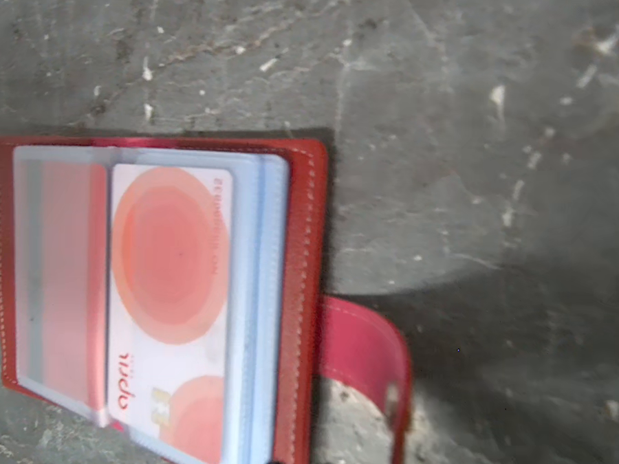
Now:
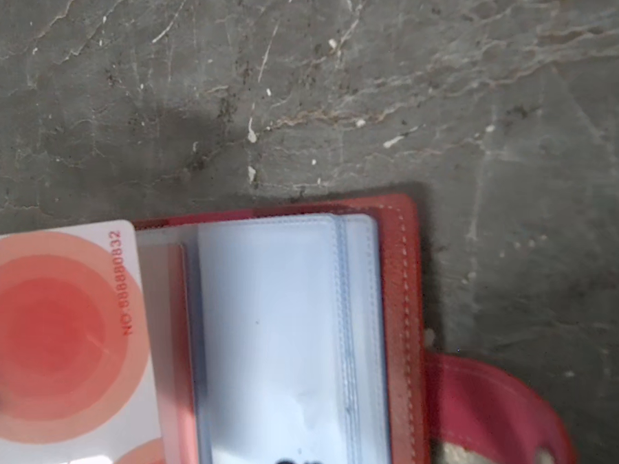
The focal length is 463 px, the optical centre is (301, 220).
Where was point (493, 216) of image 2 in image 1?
[353, 123]
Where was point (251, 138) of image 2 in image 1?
[147, 76]
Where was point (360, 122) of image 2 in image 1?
[240, 49]
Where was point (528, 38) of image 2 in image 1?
out of view
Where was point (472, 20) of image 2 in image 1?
out of view
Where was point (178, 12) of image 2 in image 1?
out of view
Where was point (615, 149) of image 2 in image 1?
[446, 49]
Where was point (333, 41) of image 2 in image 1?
out of view
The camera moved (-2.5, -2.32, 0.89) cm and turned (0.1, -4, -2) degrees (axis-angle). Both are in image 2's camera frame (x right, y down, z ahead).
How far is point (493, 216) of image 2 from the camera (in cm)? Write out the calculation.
Same point in image 1: (353, 123)
Lens distortion: small, but non-square pixels can throw off triangulation
Depth ~ 11.8 cm
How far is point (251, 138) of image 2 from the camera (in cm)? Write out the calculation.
Same point in image 1: (147, 76)
Lens distortion: small, but non-square pixels can throw off triangulation
Depth ~ 16.2 cm
